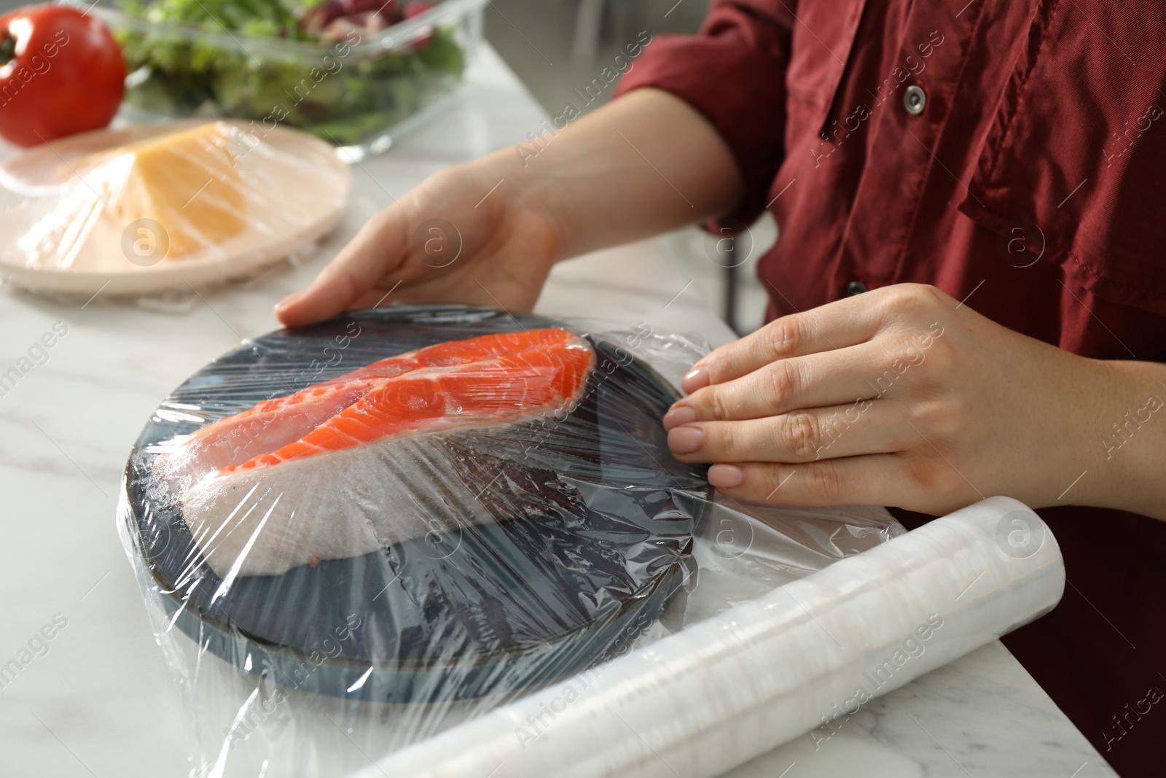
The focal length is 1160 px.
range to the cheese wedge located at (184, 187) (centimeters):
72.4
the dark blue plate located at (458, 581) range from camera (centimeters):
47.2
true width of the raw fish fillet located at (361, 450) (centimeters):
7.6
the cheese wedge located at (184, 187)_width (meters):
0.079
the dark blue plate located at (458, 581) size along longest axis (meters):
0.232
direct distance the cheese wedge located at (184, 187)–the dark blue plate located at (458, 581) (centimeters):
38.1
